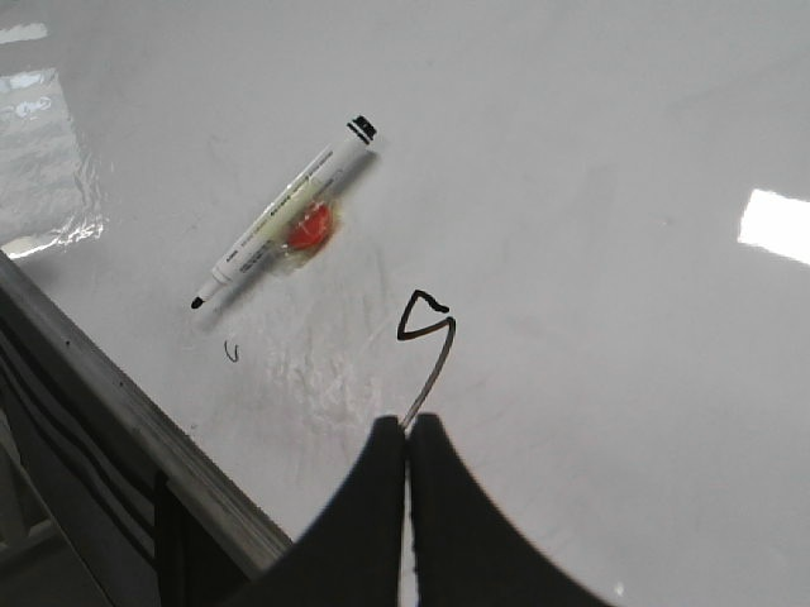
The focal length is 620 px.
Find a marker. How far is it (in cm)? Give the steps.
Location: (268, 233)
Edge pixels: (211, 296), (369, 122)
Apparent span = √((369 − 211)² + (296 − 122)²) = 235 px
Actual span ≈ 13.1 cm
Depth = focal length × actual span ÷ apparent span = 620 × 13.1 ÷ 235 = 34.6 cm
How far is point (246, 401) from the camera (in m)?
0.327
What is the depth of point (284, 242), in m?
0.343
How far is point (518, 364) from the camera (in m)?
0.269
